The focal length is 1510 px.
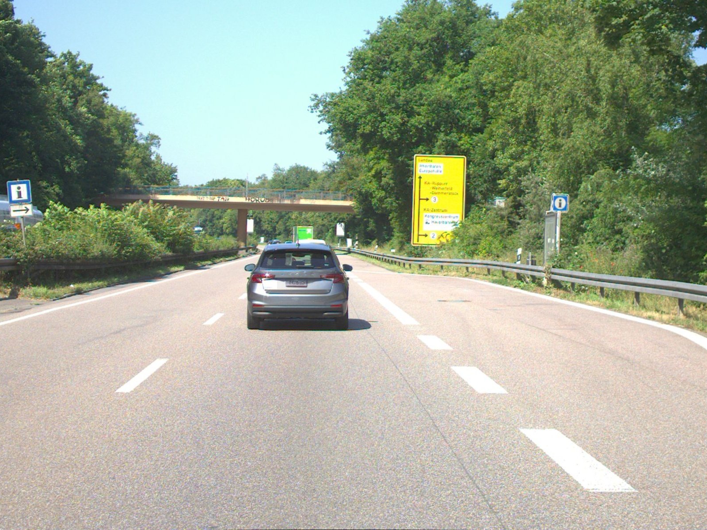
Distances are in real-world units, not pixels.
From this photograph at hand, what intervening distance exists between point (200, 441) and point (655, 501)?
12.4 ft

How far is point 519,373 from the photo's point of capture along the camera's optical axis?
1729 centimetres

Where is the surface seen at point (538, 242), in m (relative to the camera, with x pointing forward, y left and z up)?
(61.67, -7.52, 0.90)

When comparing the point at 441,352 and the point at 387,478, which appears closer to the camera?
the point at 387,478

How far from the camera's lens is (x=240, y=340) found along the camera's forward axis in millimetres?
22732

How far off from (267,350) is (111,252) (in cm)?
2880

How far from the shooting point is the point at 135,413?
13.2 meters

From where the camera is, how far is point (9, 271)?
3820 cm

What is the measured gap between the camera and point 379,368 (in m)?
17.9

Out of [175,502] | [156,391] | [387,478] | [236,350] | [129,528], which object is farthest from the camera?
[236,350]

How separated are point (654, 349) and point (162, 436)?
11.1 metres

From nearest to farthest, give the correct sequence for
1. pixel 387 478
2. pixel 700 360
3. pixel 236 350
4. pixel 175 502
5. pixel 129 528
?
1. pixel 129 528
2. pixel 175 502
3. pixel 387 478
4. pixel 700 360
5. pixel 236 350

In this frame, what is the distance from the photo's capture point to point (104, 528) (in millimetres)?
8012

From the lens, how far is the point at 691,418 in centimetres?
1317

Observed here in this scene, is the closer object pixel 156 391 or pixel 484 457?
pixel 484 457

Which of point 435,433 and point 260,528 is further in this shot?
point 435,433

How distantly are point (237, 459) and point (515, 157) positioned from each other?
7025cm

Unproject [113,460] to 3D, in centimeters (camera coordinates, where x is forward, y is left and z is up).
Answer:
(1046, 166, -134)

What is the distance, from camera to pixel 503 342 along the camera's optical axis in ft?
73.8

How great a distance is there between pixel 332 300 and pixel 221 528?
15736 mm

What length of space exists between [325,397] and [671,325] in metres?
14.1

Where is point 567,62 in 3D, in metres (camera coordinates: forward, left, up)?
(54.56, -7.68, 7.25)

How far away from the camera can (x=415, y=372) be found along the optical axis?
17525 mm
